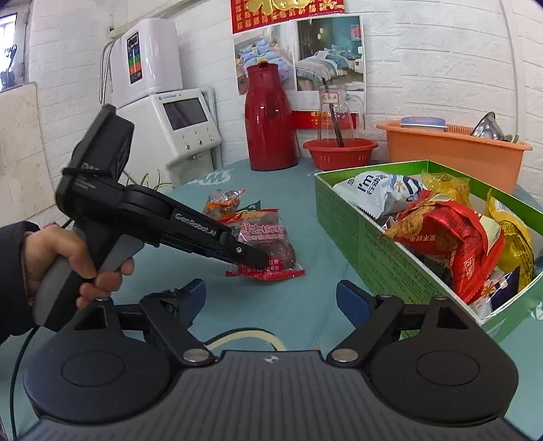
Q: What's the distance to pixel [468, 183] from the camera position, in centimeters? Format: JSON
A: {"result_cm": 21.6}
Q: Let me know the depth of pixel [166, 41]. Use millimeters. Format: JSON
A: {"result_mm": 620}
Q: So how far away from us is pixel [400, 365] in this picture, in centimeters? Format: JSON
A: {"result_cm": 4.8}
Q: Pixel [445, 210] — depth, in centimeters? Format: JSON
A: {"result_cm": 14.1}
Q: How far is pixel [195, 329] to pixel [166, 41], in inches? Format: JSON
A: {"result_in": 33.7}
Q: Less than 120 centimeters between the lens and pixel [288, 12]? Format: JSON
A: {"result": true}
